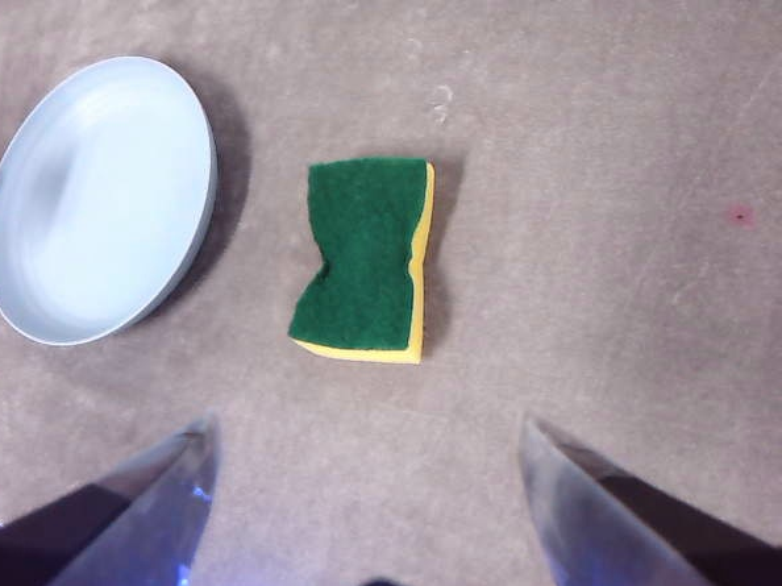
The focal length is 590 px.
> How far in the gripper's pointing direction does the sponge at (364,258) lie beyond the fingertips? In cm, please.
I'd say 17.3 cm.
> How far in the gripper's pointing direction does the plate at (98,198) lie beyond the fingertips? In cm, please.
I'd say 31.2 cm.
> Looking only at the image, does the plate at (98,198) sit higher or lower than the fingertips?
The plate at (98,198) is higher in the image.
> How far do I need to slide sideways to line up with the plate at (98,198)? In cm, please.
About 19.4 cm left.
